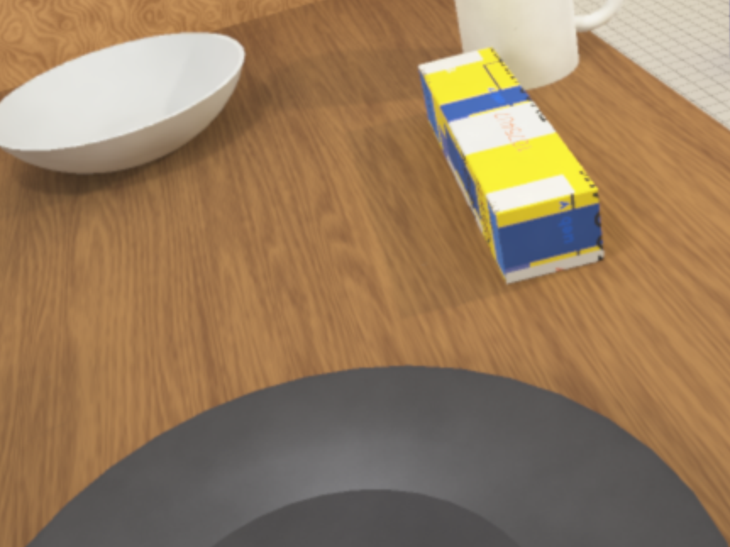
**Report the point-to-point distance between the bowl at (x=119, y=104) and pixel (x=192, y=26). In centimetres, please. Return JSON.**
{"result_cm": 16.0}

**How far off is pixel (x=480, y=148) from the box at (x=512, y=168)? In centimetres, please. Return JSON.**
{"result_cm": 3.0}

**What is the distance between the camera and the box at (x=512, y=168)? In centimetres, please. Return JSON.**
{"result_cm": 48.3}

